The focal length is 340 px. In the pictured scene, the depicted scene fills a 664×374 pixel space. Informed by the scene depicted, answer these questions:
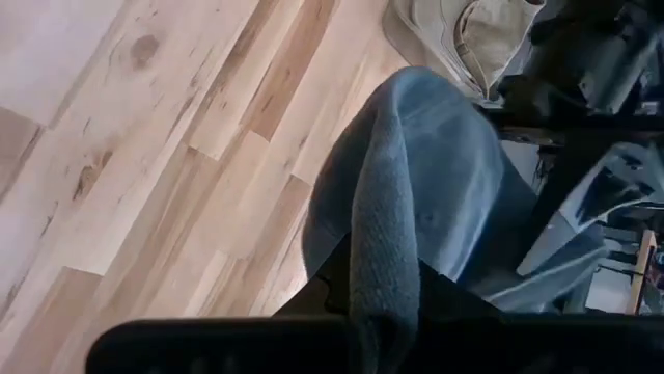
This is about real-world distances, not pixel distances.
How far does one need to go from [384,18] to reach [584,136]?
16.15 inches

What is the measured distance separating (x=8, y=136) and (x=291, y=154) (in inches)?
10.12

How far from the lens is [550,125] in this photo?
7.63 inches

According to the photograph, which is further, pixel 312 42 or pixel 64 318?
pixel 312 42

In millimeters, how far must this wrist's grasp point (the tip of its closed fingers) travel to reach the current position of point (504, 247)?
100

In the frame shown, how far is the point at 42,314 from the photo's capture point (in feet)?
0.921

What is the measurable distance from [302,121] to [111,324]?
0.297m

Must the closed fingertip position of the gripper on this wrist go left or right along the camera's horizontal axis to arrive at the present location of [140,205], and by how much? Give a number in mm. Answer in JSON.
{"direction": "left", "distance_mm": 199}

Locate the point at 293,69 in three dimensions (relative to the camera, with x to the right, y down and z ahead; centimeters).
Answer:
(-5.4, -14.7, 41.4)

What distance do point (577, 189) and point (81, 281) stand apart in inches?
14.88

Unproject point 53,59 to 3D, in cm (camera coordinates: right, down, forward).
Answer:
(-23.1, -10.4, 27.0)

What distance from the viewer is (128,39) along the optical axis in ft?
0.988

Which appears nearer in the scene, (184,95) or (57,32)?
(57,32)

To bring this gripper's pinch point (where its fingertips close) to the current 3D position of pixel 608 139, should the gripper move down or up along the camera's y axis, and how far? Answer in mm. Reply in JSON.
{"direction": "up", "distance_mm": 42}

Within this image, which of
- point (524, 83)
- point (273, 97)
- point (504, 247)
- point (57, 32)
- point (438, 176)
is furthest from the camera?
point (273, 97)

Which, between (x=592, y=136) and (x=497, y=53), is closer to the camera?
(x=592, y=136)

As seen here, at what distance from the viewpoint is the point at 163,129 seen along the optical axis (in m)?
0.327

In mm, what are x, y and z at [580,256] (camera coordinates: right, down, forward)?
(131, 37, 180)

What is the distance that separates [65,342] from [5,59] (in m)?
0.236

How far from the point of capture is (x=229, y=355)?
35 mm

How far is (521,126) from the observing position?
20.4 cm

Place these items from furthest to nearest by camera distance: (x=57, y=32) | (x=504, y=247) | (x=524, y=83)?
(x=57, y=32) > (x=524, y=83) > (x=504, y=247)

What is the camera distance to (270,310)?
0.427 metres

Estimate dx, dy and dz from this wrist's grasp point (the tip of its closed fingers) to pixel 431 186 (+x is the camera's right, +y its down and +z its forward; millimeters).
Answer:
(31, -19, 41)

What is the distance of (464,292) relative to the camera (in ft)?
0.220

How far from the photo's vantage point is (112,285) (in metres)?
0.312

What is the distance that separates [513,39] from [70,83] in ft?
2.095
